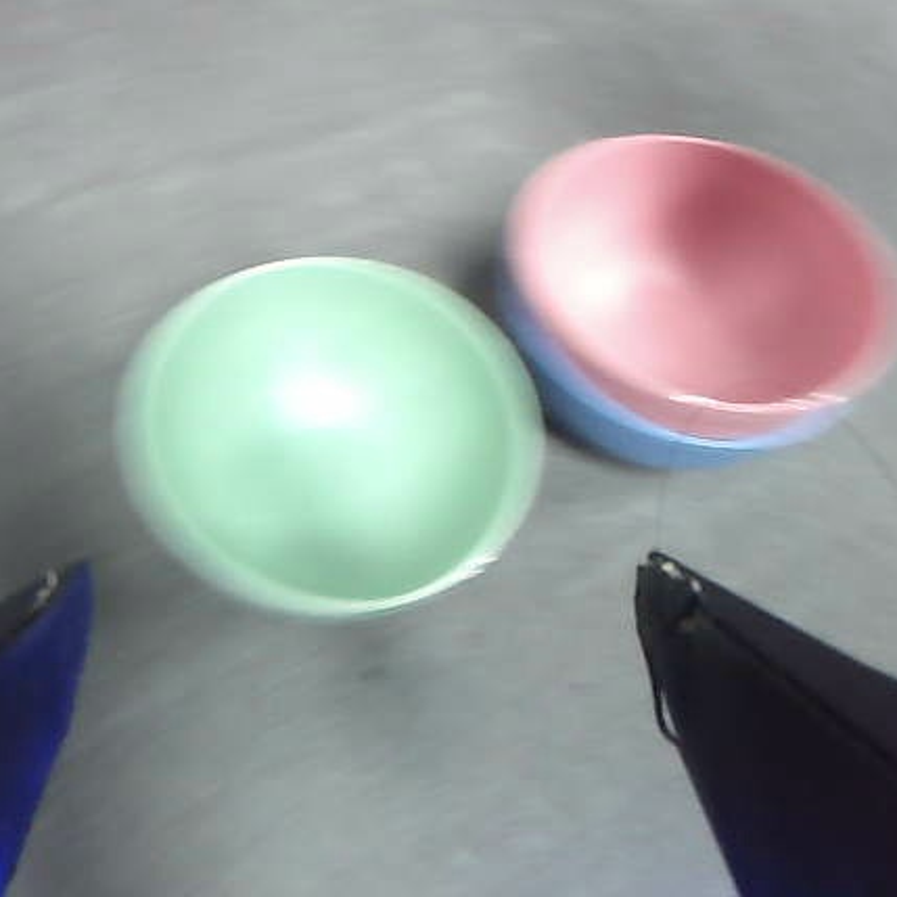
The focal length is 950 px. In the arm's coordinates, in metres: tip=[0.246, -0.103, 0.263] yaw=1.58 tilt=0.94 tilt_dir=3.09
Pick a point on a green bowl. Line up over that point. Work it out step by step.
Green bowl: at (329, 431)
Going straight down, the gripper lands at: (311, 859)
Error right in the picture ≈ 0.003 m
Error up in the picture ≈ 0.169 m
Picture right, in the arm's axes = (cos(yaw), sin(yaw)) = (cos(1.58), sin(1.58)) = (-0.009, 1.000)
Picture up, in the arm's axes = (-sin(yaw), cos(yaw)) = (-1.000, -0.009)
Move = error right × picture right + error up × picture up = 0.003 × (-0.009, 1.000) + 0.169 × (-1.000, -0.009) = (-0.169, 0.001) m
Target = tip + move = (0.246, -0.103) + (-0.169, 0.001) = (0.077, -0.102) m
Length of the move = √((-0.169)² + 0.001²) = 0.169 m
Lined up already (within 0.02 m)? 0.169 ≥ 0.02, so no
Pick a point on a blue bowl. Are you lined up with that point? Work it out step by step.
Blue bowl: at (626, 431)
Going straight down, the gripper lands at: (311, 859)
Error right in the picture ≈ 0.121 m
Error up in the picture ≈ 0.149 m
Picture right, in the arm's axes = (cos(yaw), sin(yaw)) = (cos(1.58), sin(1.58)) = (-0.009, 1.000)
Picture up, in the arm's axes = (-sin(yaw), cos(yaw)) = (-1.000, -0.009)
Move = error right × picture right + error up × picture up = 0.121 × (-0.009, 1.000) + 0.149 × (-1.000, -0.009) = (-0.150, 0.120) m
Target = tip + move = (0.246, -0.103) + (-0.150, 0.120) = (0.096, 0.017) m
Length of the move = √((-0.150)² + 0.120²) = 0.192 m
Lined up (within 0.02 m)? 0.192 ≥ 0.02, so no
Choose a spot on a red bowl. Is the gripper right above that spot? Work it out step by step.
Red bowl: at (695, 291)
Going straight down, the gripper lands at: (311, 859)
Error right in the picture ≈ 0.182 m
Error up in the picture ≈ 0.251 m
Picture right, in the arm's axes = (cos(yaw), sin(yaw)) = (cos(1.58), sin(1.58)) = (-0.009, 1.000)
Picture up, in the arm's axes = (-sin(yaw), cos(yaw)) = (-1.000, -0.009)
Move = error right × picture right + error up × picture up = 0.182 × (-0.009, 1.000) + 0.251 × (-1.000, -0.009) = (-0.253, 0.180) m
Target = tip + move = (0.246, -0.103) + (-0.253, 0.180) = (-0.007, 0.077) m
Length of the move = √((-0.253)² + 0.180²) = 0.310 m
Lined up (within 0.02 m)? 0.310 ≥ 0.02, so no
